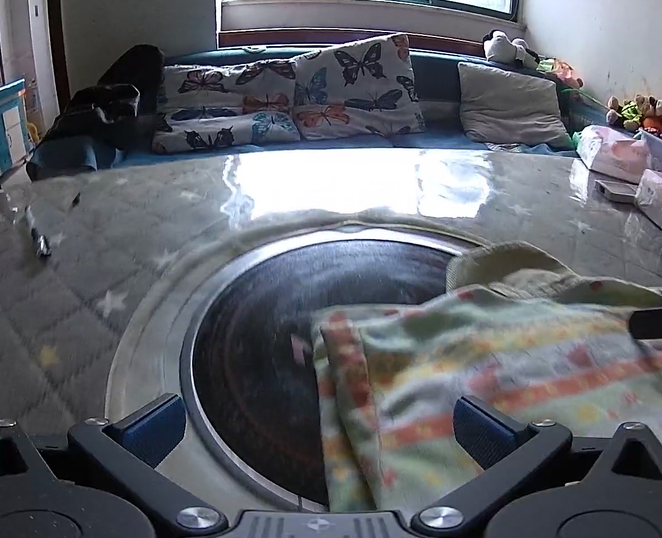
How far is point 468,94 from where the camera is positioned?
1885mm

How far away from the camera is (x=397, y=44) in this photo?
5.659 ft

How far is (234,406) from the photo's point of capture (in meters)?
0.197

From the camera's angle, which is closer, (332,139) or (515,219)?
(515,219)

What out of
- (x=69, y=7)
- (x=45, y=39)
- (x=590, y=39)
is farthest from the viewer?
(x=45, y=39)

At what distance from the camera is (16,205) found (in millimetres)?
396

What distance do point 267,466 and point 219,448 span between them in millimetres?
24

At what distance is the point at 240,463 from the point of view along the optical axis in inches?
6.67

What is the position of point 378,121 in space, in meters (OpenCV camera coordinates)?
(0.208, -0.651, 1.745)

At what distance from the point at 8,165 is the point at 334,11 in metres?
2.661

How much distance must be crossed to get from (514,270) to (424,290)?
0.234 feet

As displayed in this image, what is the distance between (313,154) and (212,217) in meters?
0.192

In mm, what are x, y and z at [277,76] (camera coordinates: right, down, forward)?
(-225, -839, 1661)

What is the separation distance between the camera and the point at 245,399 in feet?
0.658

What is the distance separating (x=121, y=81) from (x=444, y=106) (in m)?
1.515

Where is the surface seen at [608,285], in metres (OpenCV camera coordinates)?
(0.197, 0.008, 0.249)

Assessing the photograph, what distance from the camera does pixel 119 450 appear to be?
7.7 cm

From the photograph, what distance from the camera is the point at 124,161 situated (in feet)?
4.617

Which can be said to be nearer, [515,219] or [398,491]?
[398,491]

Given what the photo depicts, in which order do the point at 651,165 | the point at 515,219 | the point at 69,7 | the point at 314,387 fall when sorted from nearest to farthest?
1. the point at 314,387
2. the point at 515,219
3. the point at 651,165
4. the point at 69,7

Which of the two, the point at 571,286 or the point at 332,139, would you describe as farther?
the point at 332,139

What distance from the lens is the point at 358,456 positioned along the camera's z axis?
0.538 ft

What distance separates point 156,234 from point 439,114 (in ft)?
6.196
